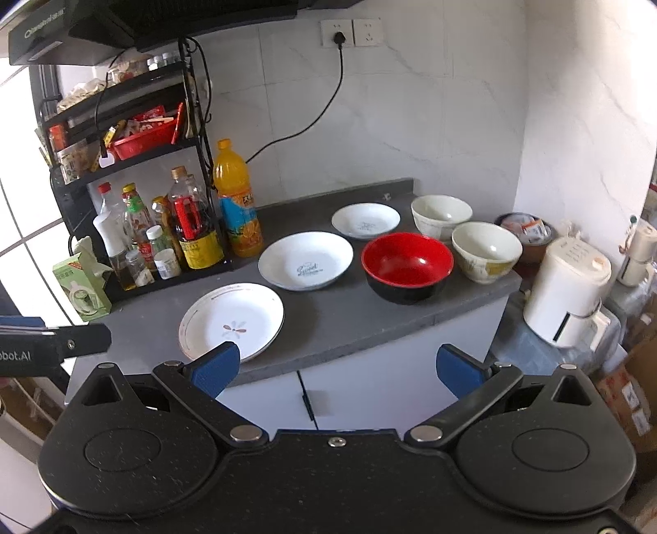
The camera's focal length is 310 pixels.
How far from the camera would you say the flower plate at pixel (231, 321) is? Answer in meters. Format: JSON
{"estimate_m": 0.555}

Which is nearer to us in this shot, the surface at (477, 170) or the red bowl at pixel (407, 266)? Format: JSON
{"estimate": "red bowl at pixel (407, 266)"}

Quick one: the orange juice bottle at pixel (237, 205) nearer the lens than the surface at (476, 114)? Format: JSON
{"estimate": true}

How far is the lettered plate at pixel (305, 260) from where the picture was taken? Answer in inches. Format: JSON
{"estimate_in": 27.6}

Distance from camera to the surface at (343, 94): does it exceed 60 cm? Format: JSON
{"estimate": true}

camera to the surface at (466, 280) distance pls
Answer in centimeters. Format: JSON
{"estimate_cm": 60.3}

